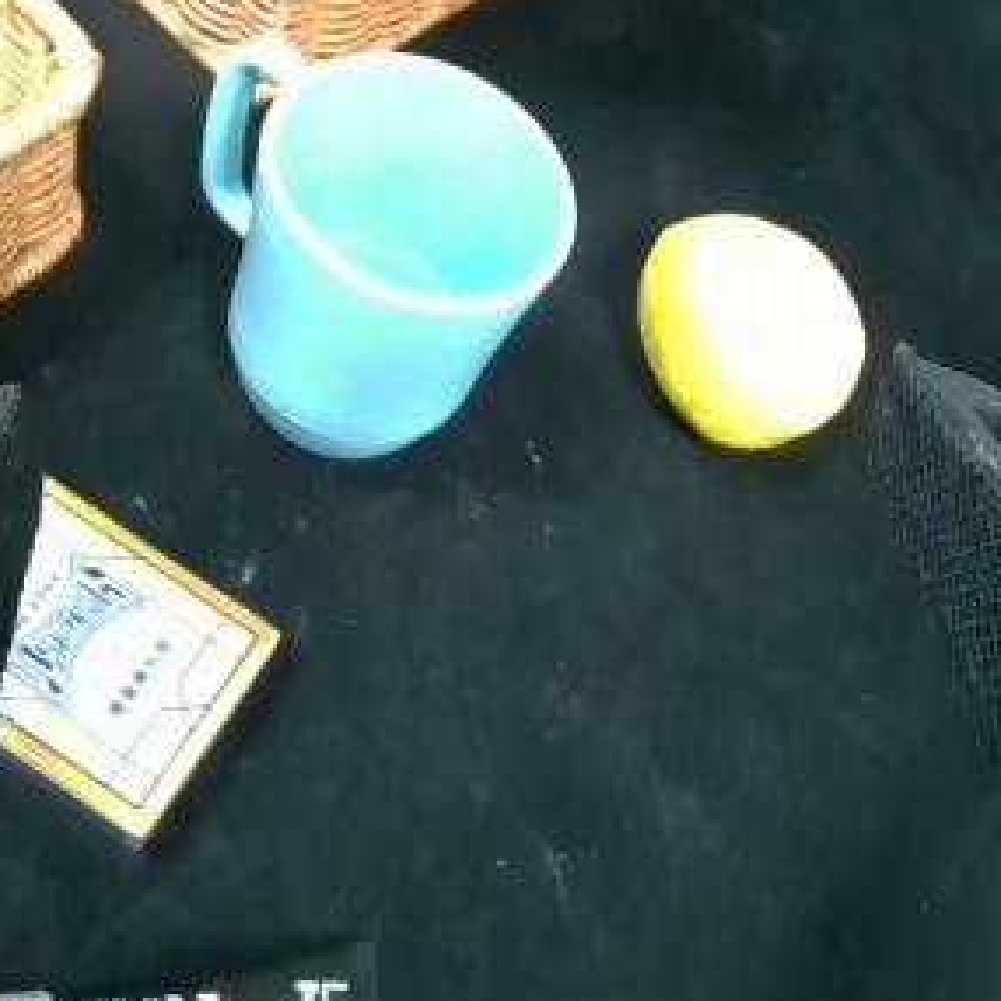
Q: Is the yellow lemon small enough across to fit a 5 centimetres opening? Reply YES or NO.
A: NO
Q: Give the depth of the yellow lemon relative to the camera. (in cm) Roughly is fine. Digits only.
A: 34
